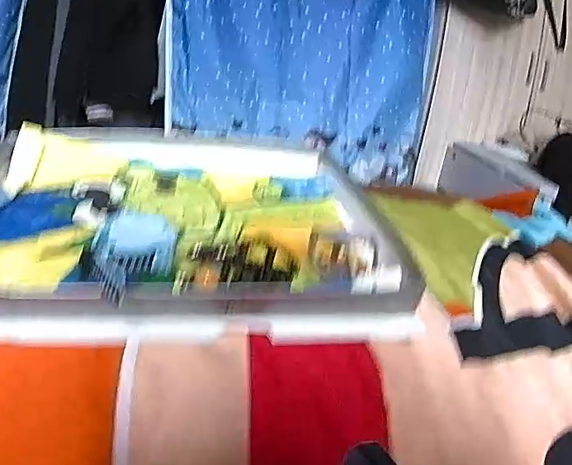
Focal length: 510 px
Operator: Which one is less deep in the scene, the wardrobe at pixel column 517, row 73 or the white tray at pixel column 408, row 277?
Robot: The white tray is in front.
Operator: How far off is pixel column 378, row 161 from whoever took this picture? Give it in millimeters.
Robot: Roughly 1277 mm.
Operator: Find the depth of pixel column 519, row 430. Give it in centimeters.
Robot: Close to 39.2 cm.
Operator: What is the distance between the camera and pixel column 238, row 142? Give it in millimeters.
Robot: Close to 556 mm.
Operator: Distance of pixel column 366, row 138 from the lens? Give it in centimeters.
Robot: Around 124.3 cm.
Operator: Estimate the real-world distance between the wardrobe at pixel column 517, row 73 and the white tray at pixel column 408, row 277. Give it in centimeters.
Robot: approx 126.2 cm
